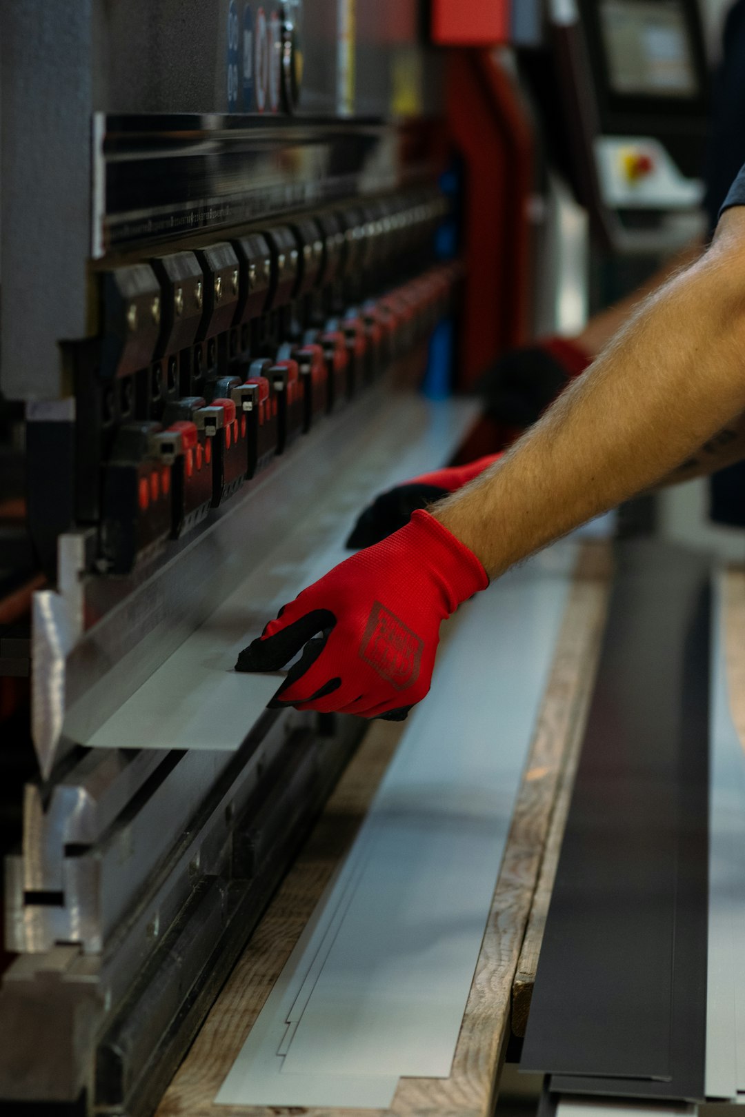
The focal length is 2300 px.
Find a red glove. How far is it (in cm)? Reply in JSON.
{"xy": [370, 625], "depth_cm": 167.4}
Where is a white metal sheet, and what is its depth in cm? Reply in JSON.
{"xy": [413, 869], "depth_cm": 192.8}
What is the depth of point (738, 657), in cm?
251.0
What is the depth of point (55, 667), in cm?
149.8
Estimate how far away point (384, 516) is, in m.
2.033
